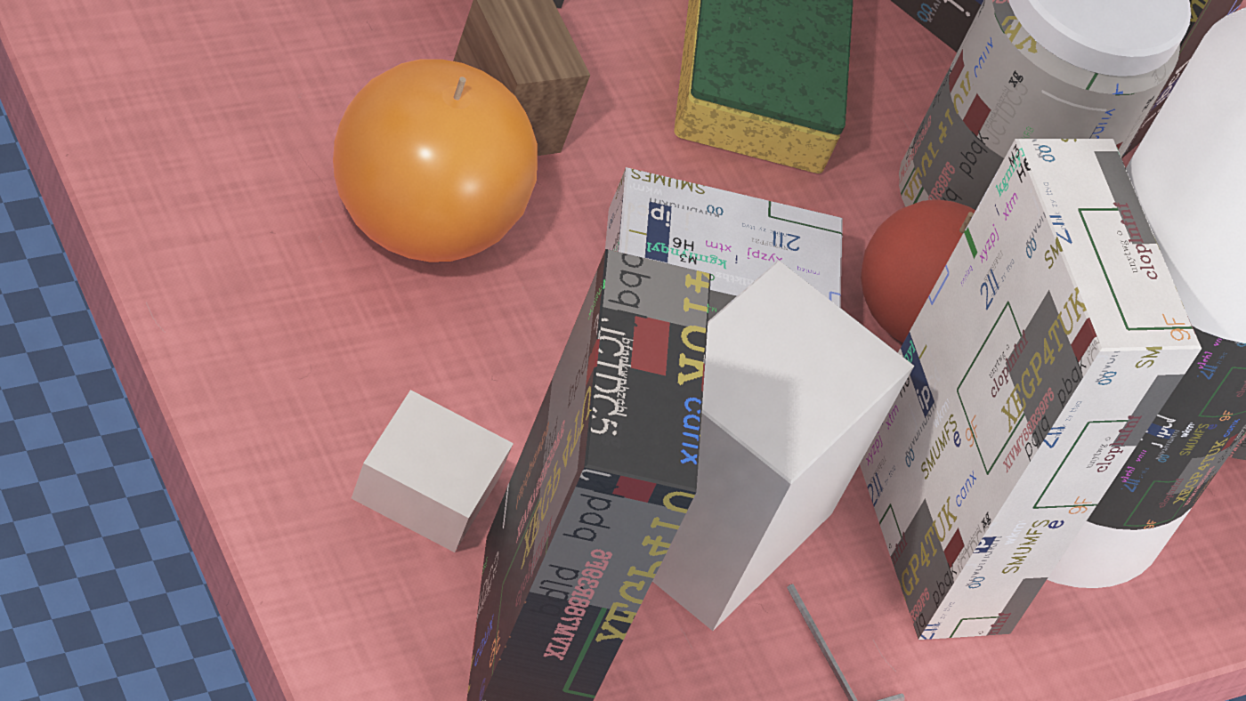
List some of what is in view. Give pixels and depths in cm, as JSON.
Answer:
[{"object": "block", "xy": [529, 62], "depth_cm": 121.5}]

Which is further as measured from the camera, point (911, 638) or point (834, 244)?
point (834, 244)

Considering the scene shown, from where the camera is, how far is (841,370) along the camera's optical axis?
3.589 ft

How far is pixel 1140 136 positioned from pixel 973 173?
13.5 cm

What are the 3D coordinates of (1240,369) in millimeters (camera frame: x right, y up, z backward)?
(217, -7, -1083)

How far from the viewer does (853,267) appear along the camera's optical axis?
1260 millimetres

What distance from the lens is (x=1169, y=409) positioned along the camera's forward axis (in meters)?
1.101

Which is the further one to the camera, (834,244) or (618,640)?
(834,244)

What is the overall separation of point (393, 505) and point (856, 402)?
17.2cm

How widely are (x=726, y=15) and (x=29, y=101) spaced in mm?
290

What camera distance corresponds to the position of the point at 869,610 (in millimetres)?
1154

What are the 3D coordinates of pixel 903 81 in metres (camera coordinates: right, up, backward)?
(0.122, 0.117, -1.336)

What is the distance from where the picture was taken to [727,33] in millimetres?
1279

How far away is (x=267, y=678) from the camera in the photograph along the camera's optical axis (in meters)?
1.077

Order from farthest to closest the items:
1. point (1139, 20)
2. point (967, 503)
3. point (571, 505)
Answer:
point (1139, 20) > point (967, 503) > point (571, 505)

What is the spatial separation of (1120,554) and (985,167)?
16.8 centimetres

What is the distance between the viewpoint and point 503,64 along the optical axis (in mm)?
1215

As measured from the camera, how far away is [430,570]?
3.646 feet
